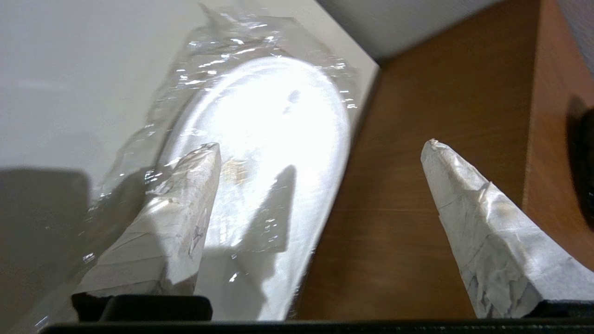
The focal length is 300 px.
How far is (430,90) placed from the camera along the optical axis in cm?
23.0

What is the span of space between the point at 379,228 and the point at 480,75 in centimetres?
12.3

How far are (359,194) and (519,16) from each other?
16.3 cm

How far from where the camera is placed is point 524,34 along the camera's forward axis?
191 mm

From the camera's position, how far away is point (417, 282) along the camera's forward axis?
0.16m

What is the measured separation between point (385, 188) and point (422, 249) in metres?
0.06

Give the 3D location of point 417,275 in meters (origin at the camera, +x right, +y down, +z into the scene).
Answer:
(0.064, 0.058, 0.161)

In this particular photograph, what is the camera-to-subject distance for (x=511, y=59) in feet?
0.62

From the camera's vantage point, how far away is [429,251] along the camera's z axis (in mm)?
162

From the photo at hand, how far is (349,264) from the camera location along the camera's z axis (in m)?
0.20

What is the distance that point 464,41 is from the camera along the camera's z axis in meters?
0.23

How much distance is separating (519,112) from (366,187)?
0.10 m

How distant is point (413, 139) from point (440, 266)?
0.10 m

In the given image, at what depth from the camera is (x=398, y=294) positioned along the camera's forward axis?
16.3cm

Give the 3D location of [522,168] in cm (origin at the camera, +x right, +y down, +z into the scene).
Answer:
(11.3, 0.0, 14.9)

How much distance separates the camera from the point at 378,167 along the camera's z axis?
0.23 metres

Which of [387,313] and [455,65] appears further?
[455,65]

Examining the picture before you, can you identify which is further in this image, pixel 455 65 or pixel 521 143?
pixel 455 65

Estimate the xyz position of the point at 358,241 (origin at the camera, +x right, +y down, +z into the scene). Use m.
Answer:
(0.041, 0.050, 0.204)

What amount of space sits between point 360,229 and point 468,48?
15.8cm
